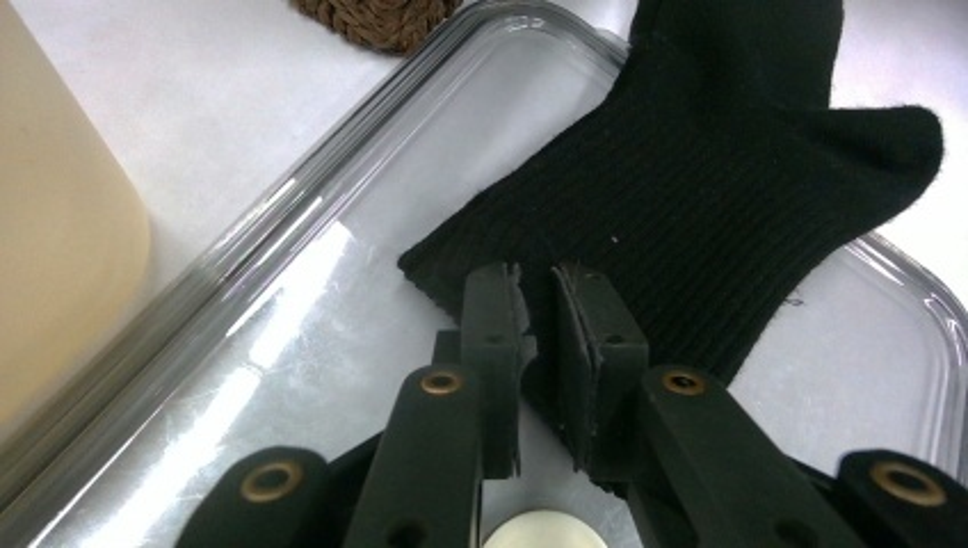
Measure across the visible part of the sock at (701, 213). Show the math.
Actual span ≈ 7.0 cm
Edge pixels: (592, 110), (786, 294)
Span in pixels = √((786 − 592)² + (294 − 110)²) = 267 px
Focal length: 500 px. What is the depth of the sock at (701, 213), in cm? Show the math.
Depth = focal length × actual span ÷ span in pixels = 500 × 7.0 ÷ 267 = 13.1 cm
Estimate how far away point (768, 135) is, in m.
0.15
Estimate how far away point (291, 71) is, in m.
0.14
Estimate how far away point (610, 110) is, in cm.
14.2
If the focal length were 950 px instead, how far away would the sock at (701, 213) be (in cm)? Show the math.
Depth = focal length × actual span ÷ span in pixels = 950 × 7.0 ÷ 267 = 24.9 cm
